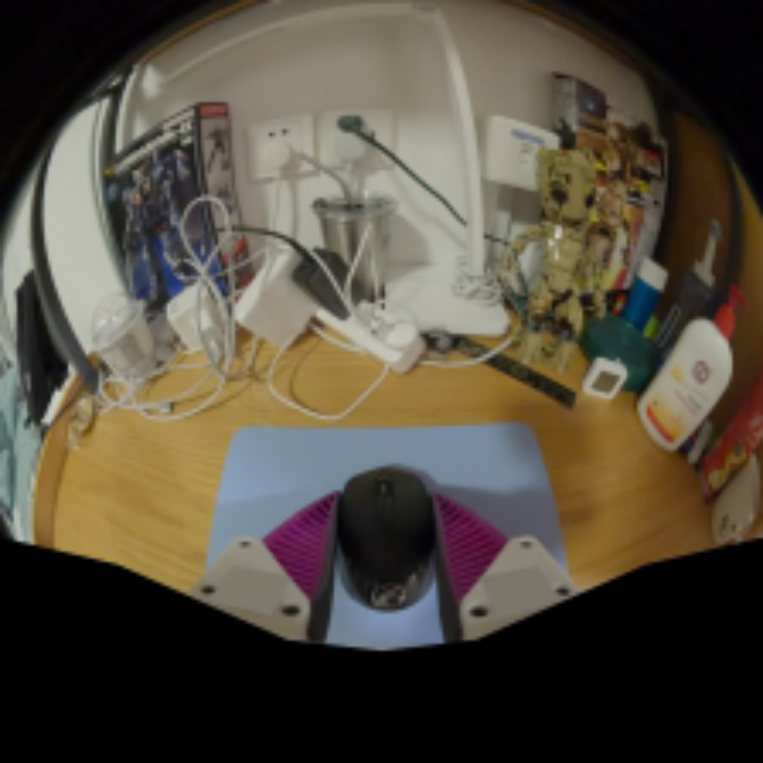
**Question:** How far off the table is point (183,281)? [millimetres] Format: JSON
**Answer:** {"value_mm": 66}

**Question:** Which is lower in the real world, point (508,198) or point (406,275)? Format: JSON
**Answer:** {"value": "point (406,275)"}

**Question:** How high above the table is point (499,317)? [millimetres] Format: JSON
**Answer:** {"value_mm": 18}

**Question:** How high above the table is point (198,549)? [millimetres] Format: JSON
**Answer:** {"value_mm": 0}

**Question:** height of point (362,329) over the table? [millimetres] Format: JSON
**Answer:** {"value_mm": 32}

